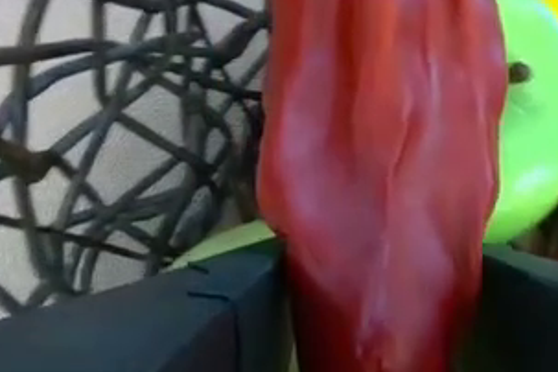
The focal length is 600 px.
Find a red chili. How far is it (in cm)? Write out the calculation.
Position in the image: (385, 78)
Endpoints: (265, 131), (498, 148)
Apparent size = sqrt((498 - 265)**2 + (148 - 131)**2) = 234 px
Physical size ~ 3.6 cm
Depth = focal length * physical size / apparent size = 600 * 3.6 / 234 = 9.2 cm
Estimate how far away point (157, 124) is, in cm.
19.2
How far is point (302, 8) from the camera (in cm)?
9.2
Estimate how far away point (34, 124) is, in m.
0.182
